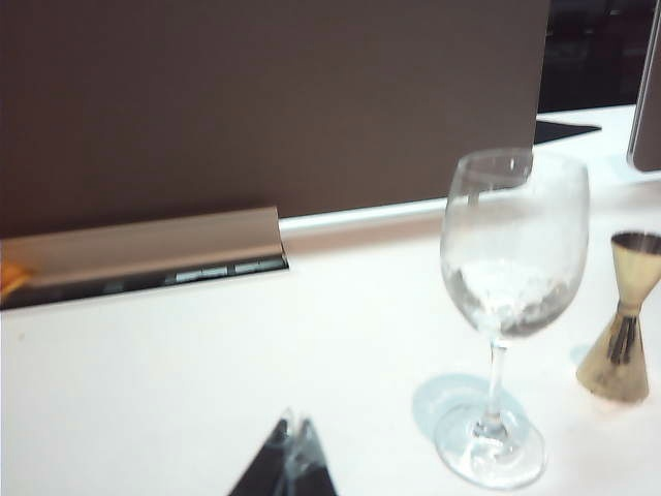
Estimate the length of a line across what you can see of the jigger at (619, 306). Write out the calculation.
True span ≈ 12.7 cm
Opposite edges: (610, 398), (628, 232)
Span in the image = √((628 − 610)² + (398 − 232)²) = 167 px
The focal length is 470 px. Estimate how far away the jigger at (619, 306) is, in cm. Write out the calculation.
Depth = focal length × true span / span in the image = 470 × 12.7 / 167 = 35.7 cm
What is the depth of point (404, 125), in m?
0.678
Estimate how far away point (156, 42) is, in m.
0.560
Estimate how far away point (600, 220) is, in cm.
69.0
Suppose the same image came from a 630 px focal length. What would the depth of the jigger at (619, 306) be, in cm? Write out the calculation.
Depth = focal length × true span / span in the image = 630 × 12.7 / 167 = 47.9 cm
